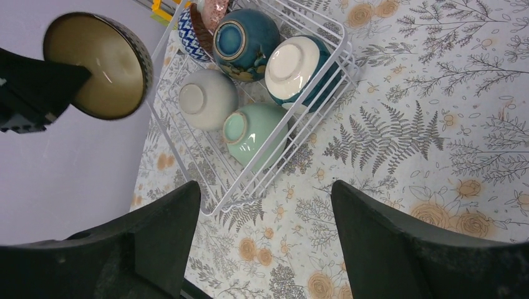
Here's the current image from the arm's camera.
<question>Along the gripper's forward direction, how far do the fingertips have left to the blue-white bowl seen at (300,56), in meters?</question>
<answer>About 0.248 metres.</answer>
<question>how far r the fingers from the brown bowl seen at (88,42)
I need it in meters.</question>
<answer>About 0.285 metres.</answer>
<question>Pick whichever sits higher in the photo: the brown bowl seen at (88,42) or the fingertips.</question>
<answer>The brown bowl seen at (88,42).</answer>
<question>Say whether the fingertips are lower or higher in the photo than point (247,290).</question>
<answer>Higher.</answer>
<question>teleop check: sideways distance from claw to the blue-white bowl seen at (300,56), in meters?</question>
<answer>Right by 0.045 metres.</answer>
